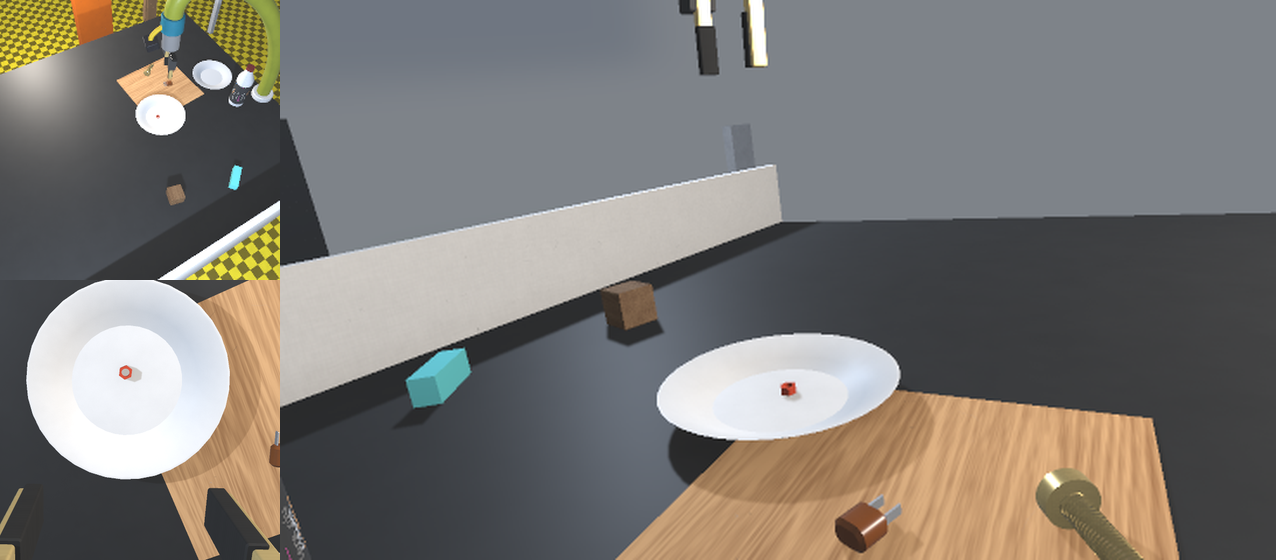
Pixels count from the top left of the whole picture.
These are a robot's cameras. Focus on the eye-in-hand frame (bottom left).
Q: Checking: how far is the nut near (126,376) from my camera right now? Reply in plain English.
A: 37.8 cm from the camera.
Q: Checking: how far is the plate near (140,404) from my camera right now? Reply in plain English.
A: 39.3 cm from the camera.
Q: Checking: how far is the surface at (230,490) from my camera right now? Reply in plain English.
A: 42.6 cm from the camera.
Q: Checking: how far is the surface at (129,422) from my camera right now? Reply in plain English.
A: 39.7 cm from the camera.
Q: Checking: how far is the surface at (103,553) from my camera right now? Reply in plain English.
A: 44.2 cm from the camera.
Q: Checking: how far is the surface at (13,344) from my camera right now? Reply in plain English.
A: 37.7 cm from the camera.
Q: Which of these is closer to the viewer: the surface at (176,530) or the surface at (52,322)? Reply in plain English.
A: Looks like the surface at (52,322).
